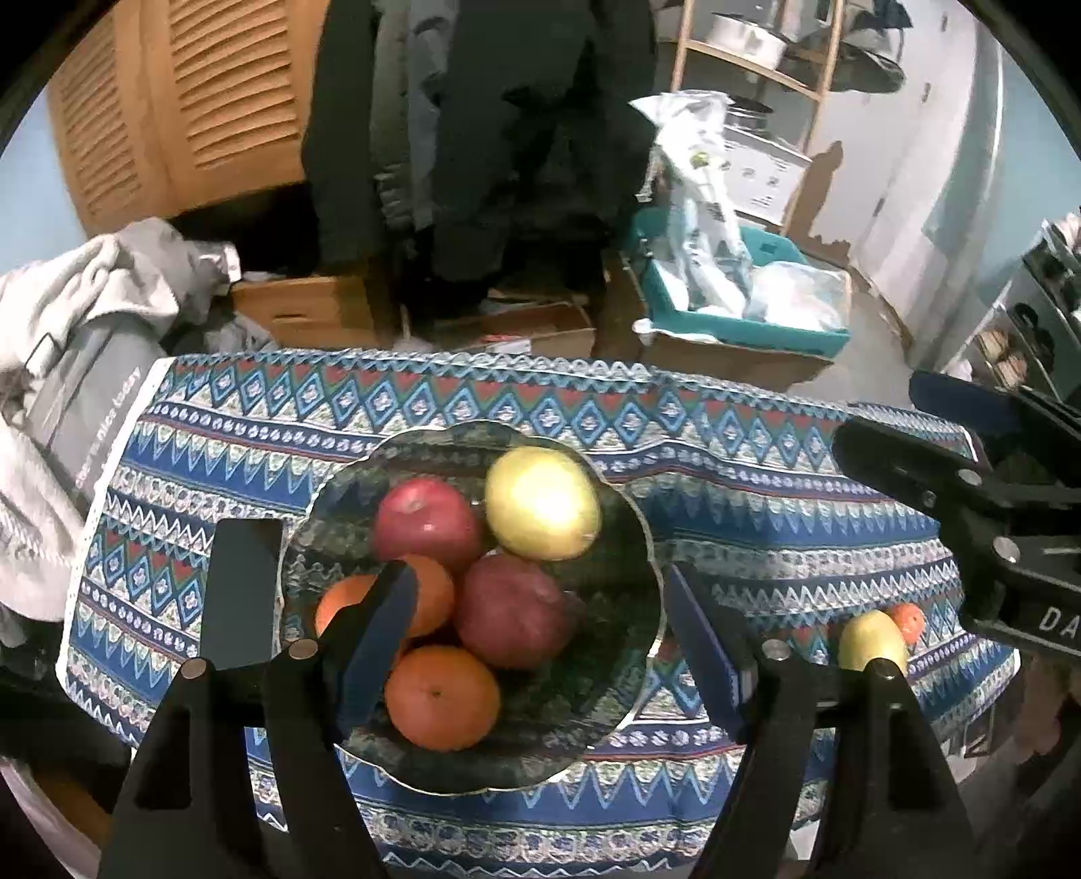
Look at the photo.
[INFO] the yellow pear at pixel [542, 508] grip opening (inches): 2.7
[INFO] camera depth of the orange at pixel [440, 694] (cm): 19.1
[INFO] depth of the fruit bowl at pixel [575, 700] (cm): 24.0
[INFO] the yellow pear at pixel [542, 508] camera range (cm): 23.9
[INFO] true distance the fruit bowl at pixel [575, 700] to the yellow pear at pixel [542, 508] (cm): 13.3
